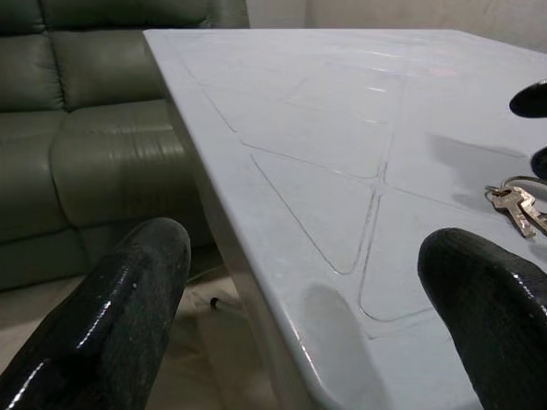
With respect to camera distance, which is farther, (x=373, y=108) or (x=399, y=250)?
(x=373, y=108)

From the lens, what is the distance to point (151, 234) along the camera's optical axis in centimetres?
8.8

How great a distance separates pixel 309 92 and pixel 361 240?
266 mm

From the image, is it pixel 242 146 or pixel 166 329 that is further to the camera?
pixel 242 146

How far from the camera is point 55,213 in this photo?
2.900 feet

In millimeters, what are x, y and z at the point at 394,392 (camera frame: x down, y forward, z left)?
(60, 118, -38)

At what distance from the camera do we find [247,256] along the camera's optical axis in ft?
0.624

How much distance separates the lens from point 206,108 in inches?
14.01

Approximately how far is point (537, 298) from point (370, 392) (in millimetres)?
70

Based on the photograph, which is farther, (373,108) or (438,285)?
(373,108)

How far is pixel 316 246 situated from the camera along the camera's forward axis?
0.186 metres

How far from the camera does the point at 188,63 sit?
1.663 feet

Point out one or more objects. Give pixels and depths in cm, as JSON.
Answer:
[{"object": "keys", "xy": [526, 204], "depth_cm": 21.6}]

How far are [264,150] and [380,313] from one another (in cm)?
16.4

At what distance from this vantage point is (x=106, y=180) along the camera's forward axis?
2.908 feet

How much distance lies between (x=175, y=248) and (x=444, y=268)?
0.065 m

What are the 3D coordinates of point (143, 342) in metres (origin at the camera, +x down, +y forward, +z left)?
(0.027, 0.073, 0.025)

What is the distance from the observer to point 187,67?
1.598 feet
